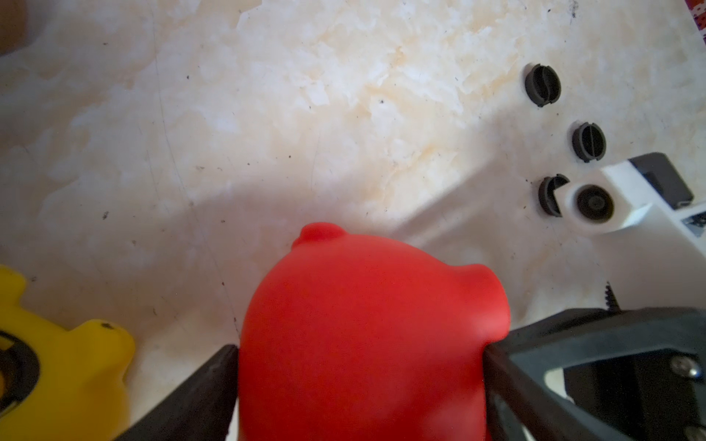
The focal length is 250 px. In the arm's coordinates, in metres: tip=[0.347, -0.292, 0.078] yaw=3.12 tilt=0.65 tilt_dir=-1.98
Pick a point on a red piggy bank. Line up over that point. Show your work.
Red piggy bank: pixel (371, 325)
Where the gripper would land: (356, 358)
Gap right in the image ≈ -0.002 m
Gap up in the image ≈ 0.017 m
Image right, in the arm's axes = (cos(yaw), sin(yaw)) = (cos(3.12), sin(3.12)) = (-1.000, 0.022)
Image up, in the arm's axes = (-sin(yaw), cos(yaw)) = (-0.022, -1.000)
Move = gap right · image right + gap up · image up = -0.002 · (-1.000, 0.022) + 0.017 · (-0.022, -1.000) = (0.002, -0.017) m
New position = tip + move = (0.347, -0.292) + (0.002, -0.017) = (0.349, -0.309) m
Distance to move = √(0.002² + (-0.017)²) = 0.017 m
Lined up before moving (within 0.02 m)? 0.017 < 0.02, so yes
